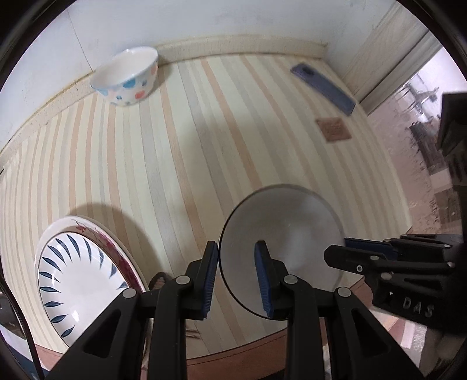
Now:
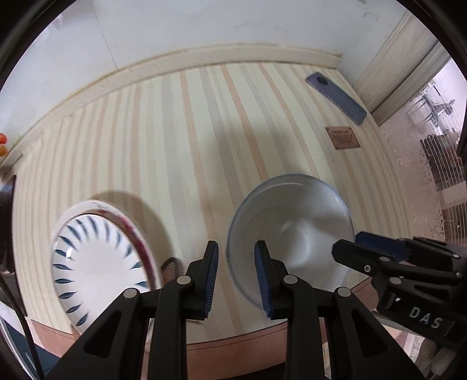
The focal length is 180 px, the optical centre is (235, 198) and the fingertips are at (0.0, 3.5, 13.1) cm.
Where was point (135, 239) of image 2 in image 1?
[118, 257]
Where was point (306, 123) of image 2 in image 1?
[294, 115]
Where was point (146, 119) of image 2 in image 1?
[122, 121]
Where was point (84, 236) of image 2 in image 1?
[66, 256]
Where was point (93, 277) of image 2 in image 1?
[82, 299]
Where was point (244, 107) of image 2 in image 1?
[227, 101]
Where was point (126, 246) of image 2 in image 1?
[109, 265]
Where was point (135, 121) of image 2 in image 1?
[112, 124]
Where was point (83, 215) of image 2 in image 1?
[62, 233]
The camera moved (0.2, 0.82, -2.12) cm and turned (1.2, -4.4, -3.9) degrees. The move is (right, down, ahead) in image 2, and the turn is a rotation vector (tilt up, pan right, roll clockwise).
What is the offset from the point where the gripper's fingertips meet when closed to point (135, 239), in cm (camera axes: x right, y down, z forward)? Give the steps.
Same point in image 1: (118, 257)
Lens distortion: too large to triangulate
Depth by eye ≈ 16.7 cm
Right of the camera ≈ -10.7 cm
Down from the camera ≈ 4.4 cm
From the fingertips = (right, down, depth) − fingertips = (-10.7, 4.4, 16.7) − (0.0, 3.5, 13.1) = (-10.7, 0.9, 3.6) cm
If I closed now, would that point be between the fingertips? no
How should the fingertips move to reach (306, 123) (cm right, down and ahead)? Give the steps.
Same point in image 1: (294, 115)
Lens distortion: too large to triangulate
Depth by eye ≈ 27.2 cm
Right of the camera ≈ 12.1 cm
Down from the camera ≈ -12.9 cm
From the fingertips = (right, down, depth) − fingertips = (12.1, -12.9, 27.2) − (0.0, 3.5, 13.1) = (12.1, -16.4, 14.1) cm
If I closed now, would that point be between the fingertips? no
